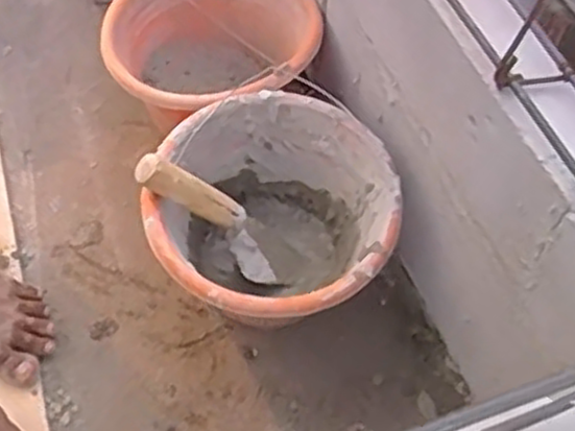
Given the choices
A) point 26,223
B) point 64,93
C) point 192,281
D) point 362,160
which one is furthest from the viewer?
point 64,93

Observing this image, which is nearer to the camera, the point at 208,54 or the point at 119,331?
the point at 119,331

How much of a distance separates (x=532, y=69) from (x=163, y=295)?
1.558 ft

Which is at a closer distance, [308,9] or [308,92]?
[308,92]

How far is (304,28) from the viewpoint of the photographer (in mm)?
943

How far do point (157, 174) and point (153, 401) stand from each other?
0.250 meters

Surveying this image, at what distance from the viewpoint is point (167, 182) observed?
2.442 feet

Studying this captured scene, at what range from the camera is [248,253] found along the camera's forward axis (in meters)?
0.872

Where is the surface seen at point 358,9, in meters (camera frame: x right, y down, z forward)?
(0.077, -0.224, 0.834)

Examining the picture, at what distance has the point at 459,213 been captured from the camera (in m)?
0.734

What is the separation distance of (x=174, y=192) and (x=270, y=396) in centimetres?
24.6

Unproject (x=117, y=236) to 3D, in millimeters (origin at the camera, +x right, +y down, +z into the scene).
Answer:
(-202, 23, 932)

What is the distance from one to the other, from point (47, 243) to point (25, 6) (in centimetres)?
41.6

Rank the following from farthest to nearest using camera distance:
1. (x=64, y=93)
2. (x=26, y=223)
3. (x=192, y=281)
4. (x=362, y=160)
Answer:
1. (x=64, y=93)
2. (x=26, y=223)
3. (x=362, y=160)
4. (x=192, y=281)

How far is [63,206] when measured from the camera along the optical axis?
958 millimetres

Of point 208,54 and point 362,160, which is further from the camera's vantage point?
point 208,54

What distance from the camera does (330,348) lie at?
87.1 centimetres

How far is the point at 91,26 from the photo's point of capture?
3.641 ft

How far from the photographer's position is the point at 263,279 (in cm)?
87.1

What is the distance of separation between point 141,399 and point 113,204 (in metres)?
0.250

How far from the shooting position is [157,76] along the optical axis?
983mm

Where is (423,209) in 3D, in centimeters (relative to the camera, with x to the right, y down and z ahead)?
(14.2, -0.8, 82.8)

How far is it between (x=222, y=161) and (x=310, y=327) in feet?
0.688
